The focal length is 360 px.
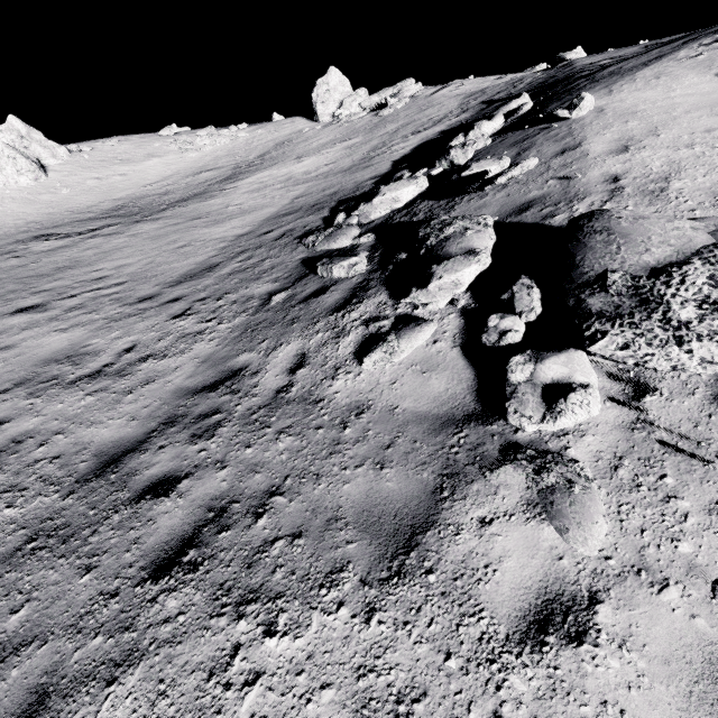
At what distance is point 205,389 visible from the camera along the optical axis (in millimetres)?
5766

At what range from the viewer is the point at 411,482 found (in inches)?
137

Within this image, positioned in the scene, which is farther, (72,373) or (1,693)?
(72,373)

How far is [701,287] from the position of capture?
3.30 m

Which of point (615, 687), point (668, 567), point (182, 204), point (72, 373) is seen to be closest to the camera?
point (615, 687)

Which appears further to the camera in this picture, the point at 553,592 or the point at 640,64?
the point at 640,64

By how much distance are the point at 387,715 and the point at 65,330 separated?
999 cm

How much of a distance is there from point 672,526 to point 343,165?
17806 millimetres

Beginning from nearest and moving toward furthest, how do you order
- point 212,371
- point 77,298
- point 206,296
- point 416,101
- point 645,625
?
1. point 645,625
2. point 212,371
3. point 206,296
4. point 77,298
5. point 416,101

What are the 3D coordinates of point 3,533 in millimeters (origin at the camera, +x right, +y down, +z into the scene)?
(-4165, 2046, 4211)

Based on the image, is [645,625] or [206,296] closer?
[645,625]

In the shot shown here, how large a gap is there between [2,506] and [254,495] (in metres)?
3.48

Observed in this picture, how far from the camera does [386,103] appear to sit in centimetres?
2411

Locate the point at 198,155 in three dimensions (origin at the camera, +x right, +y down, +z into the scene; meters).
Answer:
(-12.89, -16.31, 28.75)

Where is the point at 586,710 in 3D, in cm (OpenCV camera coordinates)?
(136, 211, 215)

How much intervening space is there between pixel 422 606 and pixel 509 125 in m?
12.8

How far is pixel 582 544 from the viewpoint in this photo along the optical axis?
2.76 metres

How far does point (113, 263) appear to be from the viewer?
40.6 feet

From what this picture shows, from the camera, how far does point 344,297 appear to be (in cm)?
632

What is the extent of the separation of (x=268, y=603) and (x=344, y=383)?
2.64m

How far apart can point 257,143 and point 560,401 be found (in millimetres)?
31374

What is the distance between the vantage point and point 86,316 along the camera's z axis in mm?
9031

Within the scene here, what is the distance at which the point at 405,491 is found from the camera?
11.2 ft
